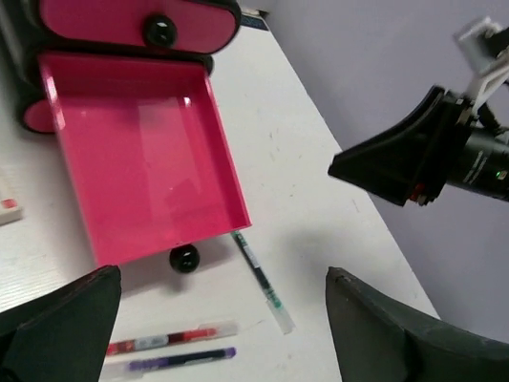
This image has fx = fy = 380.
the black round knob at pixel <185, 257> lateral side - left
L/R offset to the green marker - right: 6 cm
